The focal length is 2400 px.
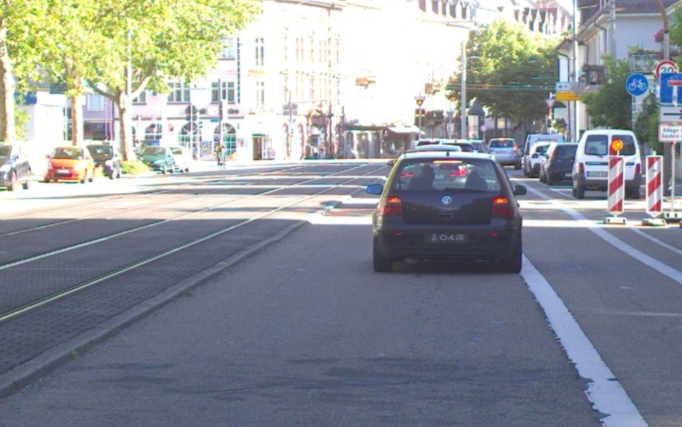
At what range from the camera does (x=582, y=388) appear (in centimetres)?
1491

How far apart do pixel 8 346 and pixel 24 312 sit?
3352 millimetres

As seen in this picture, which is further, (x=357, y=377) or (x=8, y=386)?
(x=357, y=377)

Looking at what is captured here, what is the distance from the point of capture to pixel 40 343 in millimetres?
16764

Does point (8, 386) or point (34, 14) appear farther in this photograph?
point (34, 14)

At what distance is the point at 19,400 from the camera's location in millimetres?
13845

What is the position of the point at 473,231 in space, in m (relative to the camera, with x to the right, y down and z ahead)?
(1.45, 0.20, 26.21)

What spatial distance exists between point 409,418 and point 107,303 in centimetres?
760

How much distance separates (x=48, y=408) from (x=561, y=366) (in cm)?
414

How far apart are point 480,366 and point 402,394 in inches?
74.0

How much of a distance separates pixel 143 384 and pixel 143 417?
1.83 m

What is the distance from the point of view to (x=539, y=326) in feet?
64.1

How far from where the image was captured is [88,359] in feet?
53.1

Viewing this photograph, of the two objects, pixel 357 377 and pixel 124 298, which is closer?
pixel 357 377

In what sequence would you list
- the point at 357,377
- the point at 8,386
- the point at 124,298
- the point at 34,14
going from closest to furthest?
1. the point at 8,386
2. the point at 357,377
3. the point at 124,298
4. the point at 34,14

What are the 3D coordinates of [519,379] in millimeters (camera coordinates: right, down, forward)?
(1160, 1068, 15588)

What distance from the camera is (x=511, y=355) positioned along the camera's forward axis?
17.2m

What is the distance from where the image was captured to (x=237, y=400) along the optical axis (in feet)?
46.4

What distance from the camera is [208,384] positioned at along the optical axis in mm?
15072

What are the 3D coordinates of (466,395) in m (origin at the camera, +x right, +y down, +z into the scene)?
(0.75, 1.07, 14.37)

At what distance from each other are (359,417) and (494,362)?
335 centimetres

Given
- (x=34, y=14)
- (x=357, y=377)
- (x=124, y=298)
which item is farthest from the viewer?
(x=34, y=14)

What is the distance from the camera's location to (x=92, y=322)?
739 inches
